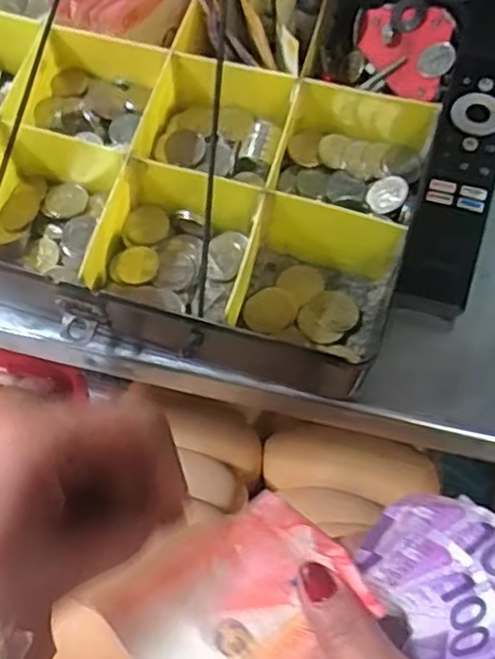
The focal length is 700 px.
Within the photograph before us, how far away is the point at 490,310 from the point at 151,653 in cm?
27.6

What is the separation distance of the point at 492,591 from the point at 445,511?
33 mm

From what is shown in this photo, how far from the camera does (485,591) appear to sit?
24.2cm

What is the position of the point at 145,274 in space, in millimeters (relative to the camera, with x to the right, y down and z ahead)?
(-56, -29, 383)

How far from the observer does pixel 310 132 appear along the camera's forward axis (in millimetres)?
418

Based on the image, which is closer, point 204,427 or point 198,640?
point 198,640

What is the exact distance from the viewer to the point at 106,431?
0.707 ft

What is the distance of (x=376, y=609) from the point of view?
0.827 ft

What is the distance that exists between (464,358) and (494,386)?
0.075 ft

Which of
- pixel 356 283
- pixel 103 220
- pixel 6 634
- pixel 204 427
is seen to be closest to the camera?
pixel 103 220

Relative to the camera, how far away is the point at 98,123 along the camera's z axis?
405 mm

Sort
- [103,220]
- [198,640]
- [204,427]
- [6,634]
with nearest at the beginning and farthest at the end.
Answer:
[198,640]
[103,220]
[204,427]
[6,634]

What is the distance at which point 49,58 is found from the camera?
42.1 centimetres

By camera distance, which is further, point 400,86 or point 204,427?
point 204,427

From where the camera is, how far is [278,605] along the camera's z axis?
0.843ft

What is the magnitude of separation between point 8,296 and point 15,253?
2.4 centimetres

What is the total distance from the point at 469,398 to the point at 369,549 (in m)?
0.170

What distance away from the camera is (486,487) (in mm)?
661

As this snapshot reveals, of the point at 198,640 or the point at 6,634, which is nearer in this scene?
the point at 198,640

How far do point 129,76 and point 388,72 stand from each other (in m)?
0.148

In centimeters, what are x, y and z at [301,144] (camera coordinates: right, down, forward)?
(3.0, -10.3, 41.9)

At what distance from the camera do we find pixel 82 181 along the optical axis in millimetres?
396

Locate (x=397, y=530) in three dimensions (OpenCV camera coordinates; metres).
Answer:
(0.054, 0.072, 0.246)
